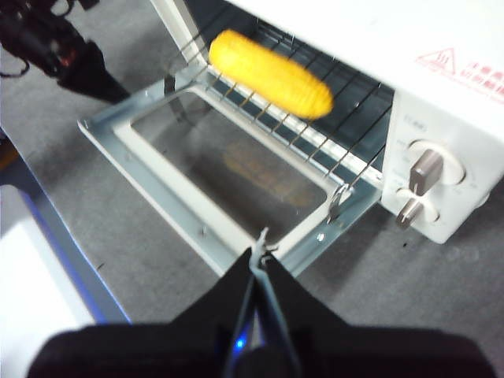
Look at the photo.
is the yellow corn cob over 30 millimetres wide Yes.
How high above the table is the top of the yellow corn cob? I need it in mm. 120 millimetres.
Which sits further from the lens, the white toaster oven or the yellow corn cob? The yellow corn cob.
